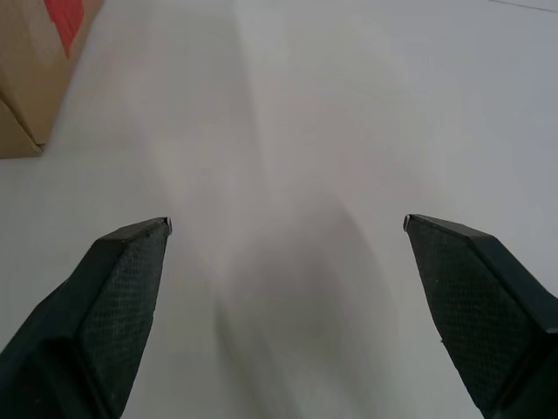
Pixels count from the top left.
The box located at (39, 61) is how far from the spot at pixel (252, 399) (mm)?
154 millimetres.

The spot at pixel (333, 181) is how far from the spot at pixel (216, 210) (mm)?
51 millimetres.

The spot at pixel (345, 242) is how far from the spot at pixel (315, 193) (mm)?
25 millimetres.

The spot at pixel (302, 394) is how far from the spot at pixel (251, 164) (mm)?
92 millimetres.

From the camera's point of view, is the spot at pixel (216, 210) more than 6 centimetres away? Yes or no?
Yes.

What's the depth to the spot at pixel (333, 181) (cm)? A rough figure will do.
15 centimetres.

